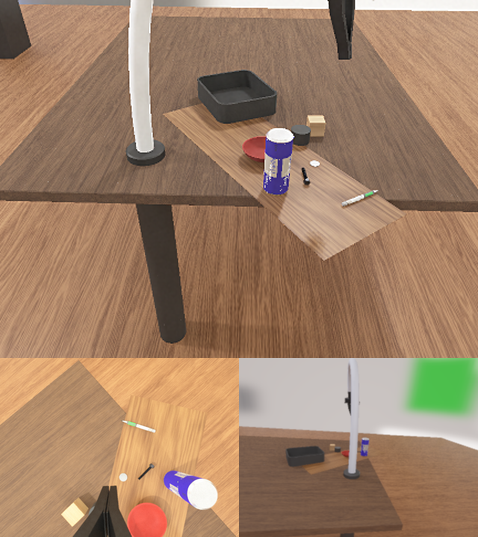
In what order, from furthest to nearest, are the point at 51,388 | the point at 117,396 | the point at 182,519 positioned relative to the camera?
the point at 117,396, the point at 51,388, the point at 182,519

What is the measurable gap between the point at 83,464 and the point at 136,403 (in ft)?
0.735

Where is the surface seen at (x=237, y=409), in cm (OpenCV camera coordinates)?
(99.2, -32.1, 110.1)

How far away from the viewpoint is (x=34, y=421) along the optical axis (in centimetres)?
37.0

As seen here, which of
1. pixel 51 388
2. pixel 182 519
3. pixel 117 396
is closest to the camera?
pixel 182 519

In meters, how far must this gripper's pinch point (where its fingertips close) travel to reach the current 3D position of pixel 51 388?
0.388

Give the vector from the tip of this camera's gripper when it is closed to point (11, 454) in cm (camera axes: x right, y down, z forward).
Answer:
(-29.2, -2.3, 25.4)

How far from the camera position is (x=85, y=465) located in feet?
1.189

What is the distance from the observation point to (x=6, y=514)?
35.5 cm

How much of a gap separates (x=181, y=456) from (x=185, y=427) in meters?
0.081

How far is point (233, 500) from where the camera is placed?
1057 millimetres

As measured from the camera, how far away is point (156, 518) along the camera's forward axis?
346 mm

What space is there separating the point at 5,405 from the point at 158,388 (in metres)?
1.308

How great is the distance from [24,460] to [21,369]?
1195 mm

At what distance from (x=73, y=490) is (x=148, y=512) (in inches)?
8.22

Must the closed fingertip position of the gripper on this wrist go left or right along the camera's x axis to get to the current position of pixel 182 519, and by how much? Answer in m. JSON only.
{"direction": "right", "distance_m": 0.176}

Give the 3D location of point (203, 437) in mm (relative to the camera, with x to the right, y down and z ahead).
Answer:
(696, -88, 1089)

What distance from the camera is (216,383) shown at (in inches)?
43.93

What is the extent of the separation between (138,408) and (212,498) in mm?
269

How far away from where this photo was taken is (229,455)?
1.079 m

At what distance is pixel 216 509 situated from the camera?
3.454ft

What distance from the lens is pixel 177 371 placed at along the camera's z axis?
112.4 cm

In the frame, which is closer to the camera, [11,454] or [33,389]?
[11,454]

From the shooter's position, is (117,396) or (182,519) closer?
(182,519)

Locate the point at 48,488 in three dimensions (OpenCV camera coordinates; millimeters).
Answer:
(-194, 112, 359)

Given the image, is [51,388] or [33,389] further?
[33,389]

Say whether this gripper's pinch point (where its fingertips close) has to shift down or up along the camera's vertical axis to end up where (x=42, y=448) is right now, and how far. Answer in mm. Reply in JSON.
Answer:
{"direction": "up", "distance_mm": 39}
